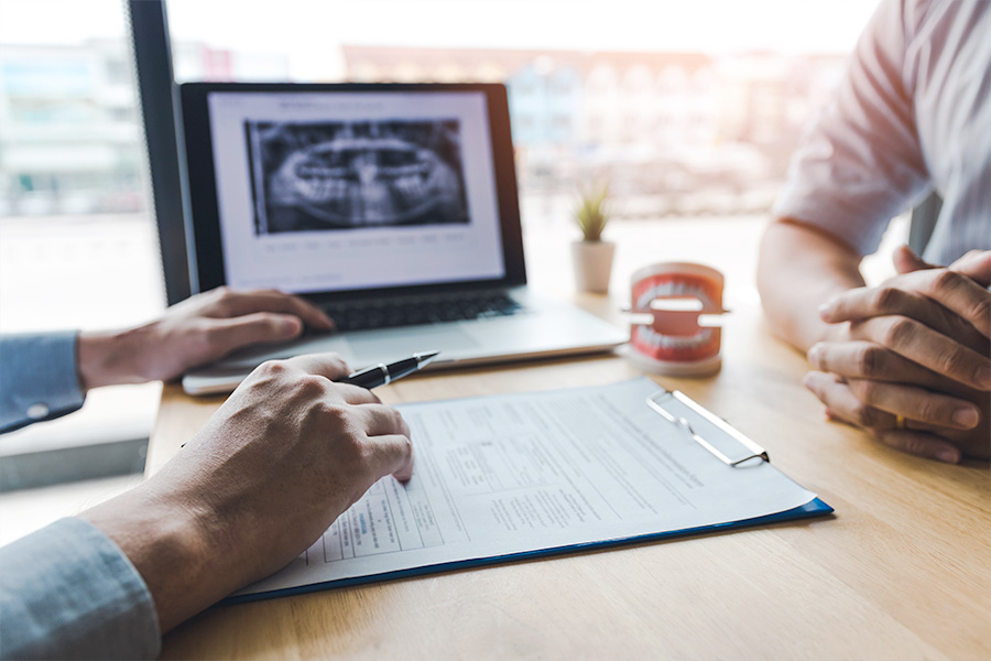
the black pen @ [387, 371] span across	11mm
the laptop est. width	287mm
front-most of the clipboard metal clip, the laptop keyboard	the clipboard metal clip
